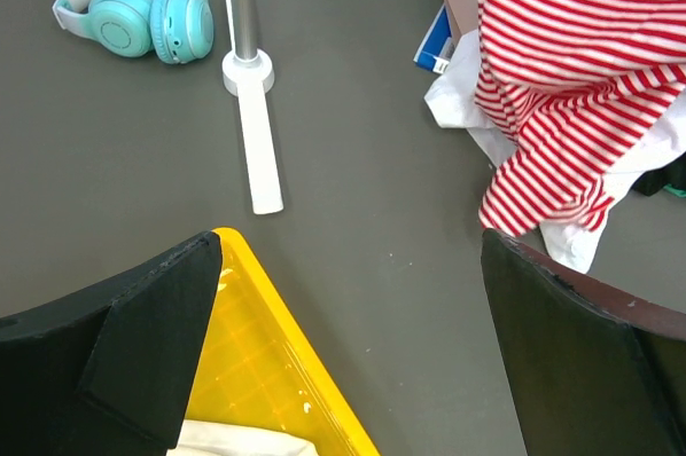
In this wrist-cam shot, is the white cloth located at x=680, y=127 on the left or the right side of the fingers?
[A] left [B] right
[B] right
Does the yellow bin located at x=263, y=377 lie left or right of the jaws?
[A] right [B] left
[B] left
Distance from the jaw tips to the yellow bin located at x=263, y=377 along the approach axis?
[A] 37 mm [B] 17 mm [C] 25 mm [D] 55 mm
[A] 37 mm
What's the approach-axis offset to the white cloth located at x=680, y=127 from the fingertips?
[A] 113 mm [B] 534 mm [C] 1160 mm [D] 246 mm
[D] 246 mm
